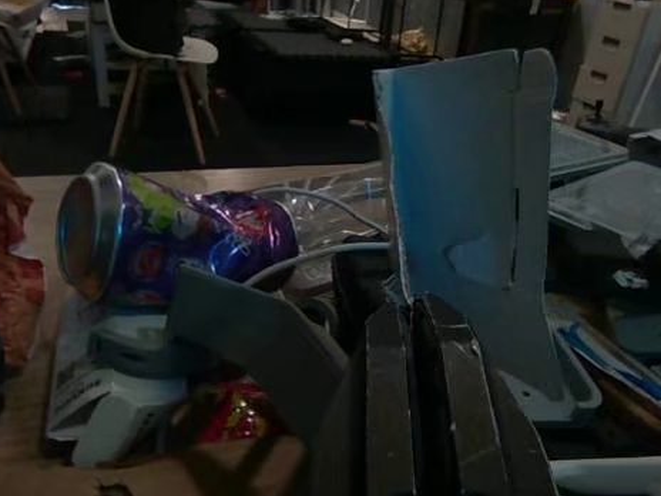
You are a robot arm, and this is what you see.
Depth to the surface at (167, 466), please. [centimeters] 20.6 centimeters, roughly.
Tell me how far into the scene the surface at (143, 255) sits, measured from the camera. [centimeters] I'd estimate 24.2 centimeters.
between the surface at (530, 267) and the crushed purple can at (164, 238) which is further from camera That would be the crushed purple can at (164, 238).
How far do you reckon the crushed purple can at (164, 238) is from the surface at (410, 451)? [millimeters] Estimated: 199 millimeters.
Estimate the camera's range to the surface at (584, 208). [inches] Roughly 13.9 inches from the viewpoint.
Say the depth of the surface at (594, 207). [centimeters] It's 35.7 centimeters away.
